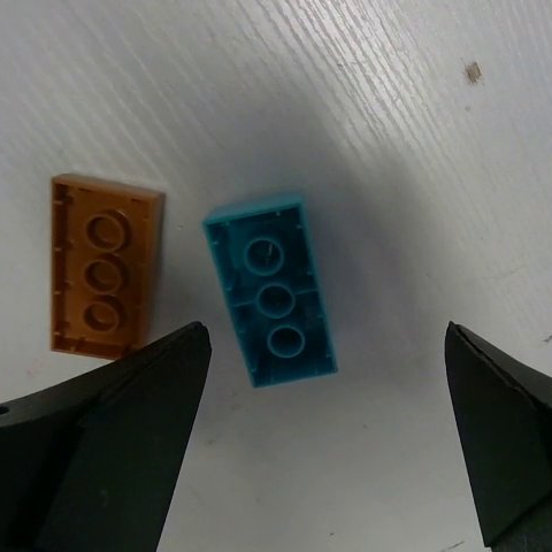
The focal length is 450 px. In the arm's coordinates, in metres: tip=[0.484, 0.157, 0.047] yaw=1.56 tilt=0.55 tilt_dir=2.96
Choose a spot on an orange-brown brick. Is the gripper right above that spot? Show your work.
Orange-brown brick: pixel (106, 221)
Going straight down, the gripper lands at: (323, 316)
Offset right in the image ~ -0.072 m
Offset up in the image ~ 0.034 m
Image right, in the arm's axes = (cos(yaw), sin(yaw)) = (cos(1.56), sin(1.56)) = (0.011, 1.000)
Image up, in the arm's axes = (-sin(yaw), cos(yaw)) = (-1.000, 0.011)
Move = offset right * image right + offset up * image up = -0.072 * (0.011, 1.000) + 0.034 * (-1.000, 0.011) = (-0.035, -0.072) m
Goal = tip + move = (0.484, 0.157) + (-0.035, -0.072) = (0.449, 0.085) m
Distance to move = sqrt((-0.035)**2 + (-0.072)**2) = 0.080 m
Lined up (within 0.02 m)? 0.080 >= 0.02, so no
